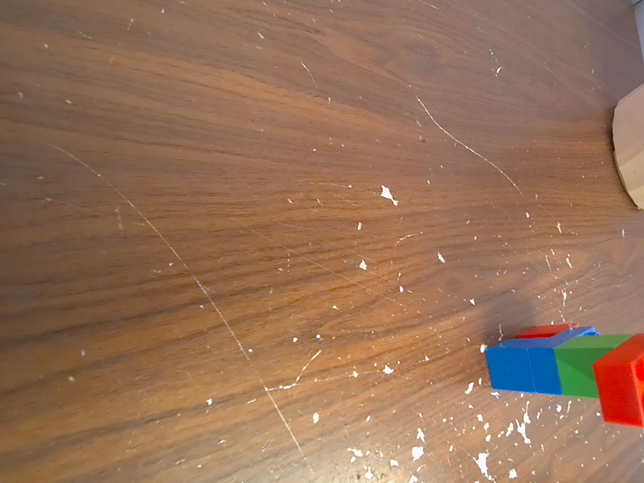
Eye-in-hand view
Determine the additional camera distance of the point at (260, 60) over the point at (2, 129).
With the point at (2, 129) set to zero depth, the point at (260, 60) sits at 6.0 cm.
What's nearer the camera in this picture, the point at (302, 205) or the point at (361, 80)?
Depth-wise, of the point at (302, 205) and the point at (361, 80), the nearer is the point at (302, 205).
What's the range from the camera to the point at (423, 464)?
Looking through the camera, the point at (423, 464) is about 22.1 cm away.
